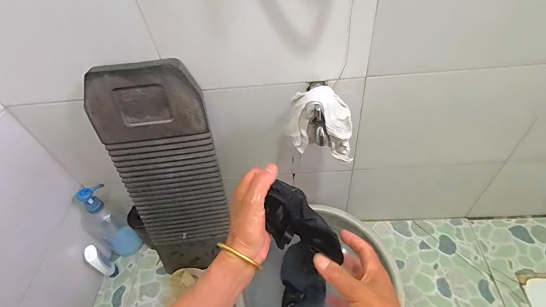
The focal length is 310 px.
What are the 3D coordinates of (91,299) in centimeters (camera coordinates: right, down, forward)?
(-45.2, 36.5, 77.9)

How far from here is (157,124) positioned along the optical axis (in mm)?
542

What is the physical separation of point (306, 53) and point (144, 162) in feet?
1.18

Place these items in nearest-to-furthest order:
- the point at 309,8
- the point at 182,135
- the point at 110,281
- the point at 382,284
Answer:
the point at 382,284 → the point at 309,8 → the point at 182,135 → the point at 110,281

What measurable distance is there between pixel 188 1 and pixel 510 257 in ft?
3.07

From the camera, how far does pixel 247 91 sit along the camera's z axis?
549mm

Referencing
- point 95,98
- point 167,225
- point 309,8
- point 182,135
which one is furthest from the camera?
point 167,225

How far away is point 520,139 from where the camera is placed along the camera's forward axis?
24.99 inches

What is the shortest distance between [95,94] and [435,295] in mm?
839

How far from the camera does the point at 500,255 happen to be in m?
0.80

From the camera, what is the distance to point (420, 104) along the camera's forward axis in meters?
0.58

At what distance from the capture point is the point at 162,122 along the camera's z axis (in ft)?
1.77

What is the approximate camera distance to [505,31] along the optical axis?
1.587 feet

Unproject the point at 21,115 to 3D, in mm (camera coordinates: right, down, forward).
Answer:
(-464, -70, 575)

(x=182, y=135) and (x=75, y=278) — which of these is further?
(x=75, y=278)

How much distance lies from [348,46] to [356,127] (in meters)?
0.18

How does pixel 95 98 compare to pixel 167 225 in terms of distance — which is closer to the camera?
pixel 95 98

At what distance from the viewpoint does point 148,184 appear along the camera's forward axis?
63.3cm

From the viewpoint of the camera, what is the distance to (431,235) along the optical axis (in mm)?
843

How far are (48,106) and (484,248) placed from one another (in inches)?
41.81

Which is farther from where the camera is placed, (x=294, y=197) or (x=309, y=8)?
(x=309, y=8)

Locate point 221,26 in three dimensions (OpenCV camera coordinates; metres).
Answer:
(-0.078, -0.193, 0.473)

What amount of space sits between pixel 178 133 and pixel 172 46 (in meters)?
0.15
